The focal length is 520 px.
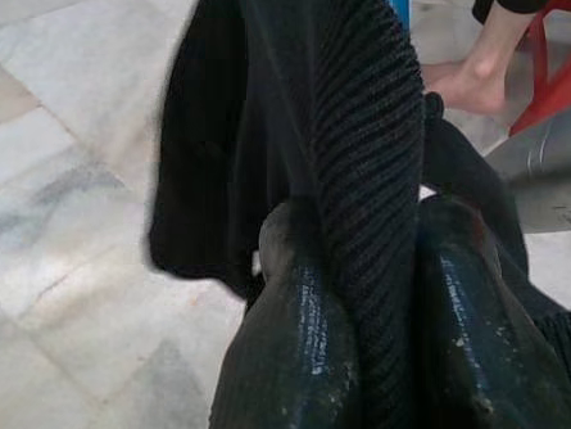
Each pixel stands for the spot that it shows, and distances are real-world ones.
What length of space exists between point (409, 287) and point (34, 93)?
43.27 inches

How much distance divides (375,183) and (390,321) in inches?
0.69

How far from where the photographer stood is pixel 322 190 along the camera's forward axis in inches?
2.73

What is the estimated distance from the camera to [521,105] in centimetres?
106.3

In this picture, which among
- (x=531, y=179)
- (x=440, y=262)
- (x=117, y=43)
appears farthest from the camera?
(x=117, y=43)

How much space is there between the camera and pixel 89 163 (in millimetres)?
960

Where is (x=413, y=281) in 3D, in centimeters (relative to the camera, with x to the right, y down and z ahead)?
(1.7, 0.9, 6.7)

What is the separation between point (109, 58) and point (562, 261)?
96.1cm

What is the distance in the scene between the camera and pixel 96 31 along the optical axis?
1.082 meters

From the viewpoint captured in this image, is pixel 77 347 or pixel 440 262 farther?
pixel 77 347

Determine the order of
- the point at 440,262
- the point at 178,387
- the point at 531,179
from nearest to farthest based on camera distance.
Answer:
1. the point at 440,262
2. the point at 531,179
3. the point at 178,387

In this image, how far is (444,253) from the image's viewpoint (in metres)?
0.065

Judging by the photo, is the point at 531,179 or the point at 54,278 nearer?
the point at 531,179

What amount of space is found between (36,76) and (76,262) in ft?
1.320

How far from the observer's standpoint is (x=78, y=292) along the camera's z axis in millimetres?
861

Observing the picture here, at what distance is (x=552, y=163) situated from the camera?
39.7cm

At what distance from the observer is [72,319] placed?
844 mm

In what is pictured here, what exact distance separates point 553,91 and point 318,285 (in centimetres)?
102.2

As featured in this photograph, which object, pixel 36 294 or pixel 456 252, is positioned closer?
pixel 456 252

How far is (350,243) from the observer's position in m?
0.065

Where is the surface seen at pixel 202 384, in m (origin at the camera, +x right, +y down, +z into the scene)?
(-0.127, 0.260, 0.808)

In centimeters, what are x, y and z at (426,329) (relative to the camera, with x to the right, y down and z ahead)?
(1.7, 1.4, 6.1)

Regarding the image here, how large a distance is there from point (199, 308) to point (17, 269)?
30.3cm
